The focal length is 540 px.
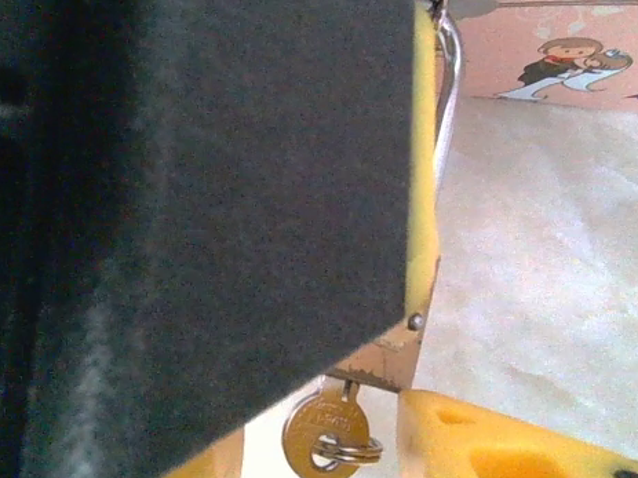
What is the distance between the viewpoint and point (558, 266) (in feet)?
0.515

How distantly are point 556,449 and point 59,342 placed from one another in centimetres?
6.2

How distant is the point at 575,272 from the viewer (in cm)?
15.7

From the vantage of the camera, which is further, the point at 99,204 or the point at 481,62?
the point at 481,62

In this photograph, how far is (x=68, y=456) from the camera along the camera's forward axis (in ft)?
0.116

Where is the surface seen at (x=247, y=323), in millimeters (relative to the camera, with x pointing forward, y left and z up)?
(41, 5, -6)

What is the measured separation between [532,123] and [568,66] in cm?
2.6

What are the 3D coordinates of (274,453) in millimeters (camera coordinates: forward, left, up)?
(146, 12, -57)

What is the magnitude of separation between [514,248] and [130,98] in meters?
0.140

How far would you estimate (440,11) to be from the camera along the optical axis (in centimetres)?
10.6

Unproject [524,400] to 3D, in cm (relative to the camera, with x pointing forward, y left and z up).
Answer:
(15.2, -5.7, -4.4)

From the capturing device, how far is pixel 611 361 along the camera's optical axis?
0.154 metres

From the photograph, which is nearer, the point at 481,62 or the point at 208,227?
the point at 208,227

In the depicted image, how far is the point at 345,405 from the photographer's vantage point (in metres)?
0.092

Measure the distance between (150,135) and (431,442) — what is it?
0.056 m

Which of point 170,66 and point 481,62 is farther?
point 481,62

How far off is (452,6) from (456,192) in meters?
0.060

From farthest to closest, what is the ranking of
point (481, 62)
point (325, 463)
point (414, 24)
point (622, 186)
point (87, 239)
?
point (622, 186) > point (481, 62) > point (325, 463) > point (414, 24) > point (87, 239)

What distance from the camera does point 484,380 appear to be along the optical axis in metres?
0.152

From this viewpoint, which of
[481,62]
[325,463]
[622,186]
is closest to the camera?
[325,463]

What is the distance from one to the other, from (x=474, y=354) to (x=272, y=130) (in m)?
0.126

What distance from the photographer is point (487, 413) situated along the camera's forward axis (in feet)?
0.264

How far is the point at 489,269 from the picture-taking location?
15.6 centimetres
